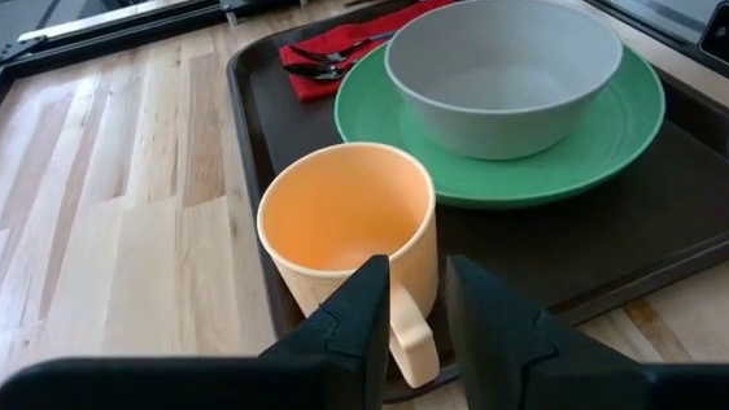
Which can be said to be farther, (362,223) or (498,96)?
(498,96)

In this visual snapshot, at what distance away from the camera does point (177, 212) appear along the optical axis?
364mm

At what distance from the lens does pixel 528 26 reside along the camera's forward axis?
1.190ft

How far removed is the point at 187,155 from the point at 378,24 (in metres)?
0.273

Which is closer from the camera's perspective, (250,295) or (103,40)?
(250,295)

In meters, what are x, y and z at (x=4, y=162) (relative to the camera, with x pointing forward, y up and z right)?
(0.466, 0.045, -0.384)

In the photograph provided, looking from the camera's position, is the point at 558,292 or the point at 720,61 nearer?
the point at 558,292

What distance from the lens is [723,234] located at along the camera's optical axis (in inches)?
9.99

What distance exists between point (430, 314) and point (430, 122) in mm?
139

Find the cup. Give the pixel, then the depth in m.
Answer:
[345, 229], 0.265 m

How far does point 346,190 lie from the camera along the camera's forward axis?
0.246m

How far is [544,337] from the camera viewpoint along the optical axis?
6.4 centimetres

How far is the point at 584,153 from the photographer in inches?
12.39

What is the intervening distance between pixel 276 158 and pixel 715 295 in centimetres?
33.5

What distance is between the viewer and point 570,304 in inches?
9.54

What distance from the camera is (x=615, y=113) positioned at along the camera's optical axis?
0.330 meters

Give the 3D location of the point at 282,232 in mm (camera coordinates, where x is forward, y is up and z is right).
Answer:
(219, -14, -42)

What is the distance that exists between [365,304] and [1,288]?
15.14 inches
